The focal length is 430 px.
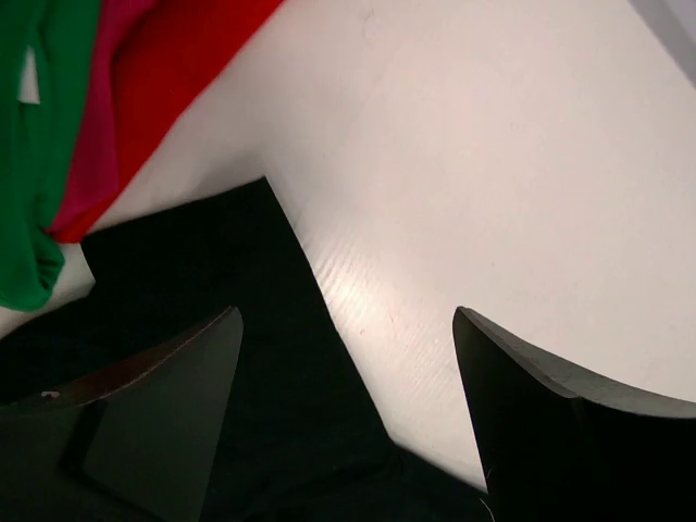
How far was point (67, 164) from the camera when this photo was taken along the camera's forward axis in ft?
0.534

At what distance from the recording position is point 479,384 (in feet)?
0.406

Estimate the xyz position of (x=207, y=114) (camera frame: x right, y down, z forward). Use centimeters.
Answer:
(-7.0, -7.4, 20.5)

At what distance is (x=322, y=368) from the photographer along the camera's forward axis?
0.256m

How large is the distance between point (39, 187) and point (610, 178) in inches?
12.88

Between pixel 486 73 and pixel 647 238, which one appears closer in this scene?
pixel 486 73

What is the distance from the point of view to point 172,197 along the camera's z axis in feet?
0.690

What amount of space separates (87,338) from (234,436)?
0.098 meters

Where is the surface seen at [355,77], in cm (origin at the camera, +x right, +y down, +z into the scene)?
(0.2, -9.9, 22.2)

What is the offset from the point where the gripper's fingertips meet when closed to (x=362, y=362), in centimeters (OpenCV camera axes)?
(0.9, 4.2, 11.9)

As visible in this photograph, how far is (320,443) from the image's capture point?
0.267 m

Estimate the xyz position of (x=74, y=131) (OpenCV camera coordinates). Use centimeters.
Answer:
(-10.4, -5.1, 15.8)

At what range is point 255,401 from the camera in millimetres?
249

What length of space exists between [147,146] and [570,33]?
0.817 ft

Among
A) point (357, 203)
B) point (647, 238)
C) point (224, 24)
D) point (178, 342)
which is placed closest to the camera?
point (178, 342)

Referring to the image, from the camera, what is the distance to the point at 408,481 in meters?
0.299

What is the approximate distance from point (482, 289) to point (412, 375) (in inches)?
2.89

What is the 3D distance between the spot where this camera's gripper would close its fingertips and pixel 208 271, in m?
0.104

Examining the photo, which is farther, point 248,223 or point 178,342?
point 248,223

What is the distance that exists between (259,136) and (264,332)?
106mm

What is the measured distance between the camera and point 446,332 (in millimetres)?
283

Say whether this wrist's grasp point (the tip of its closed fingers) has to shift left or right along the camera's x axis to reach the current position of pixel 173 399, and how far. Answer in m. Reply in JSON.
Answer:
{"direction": "left", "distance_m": 0.038}

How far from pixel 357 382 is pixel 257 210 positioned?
0.122 m

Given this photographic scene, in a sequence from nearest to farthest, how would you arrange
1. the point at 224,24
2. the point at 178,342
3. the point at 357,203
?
the point at 178,342, the point at 224,24, the point at 357,203

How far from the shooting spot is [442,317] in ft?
0.914

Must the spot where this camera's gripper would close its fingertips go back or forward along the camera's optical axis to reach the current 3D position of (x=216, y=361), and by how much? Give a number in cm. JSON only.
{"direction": "back", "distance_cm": 2.5}

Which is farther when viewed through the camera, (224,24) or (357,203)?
(357,203)
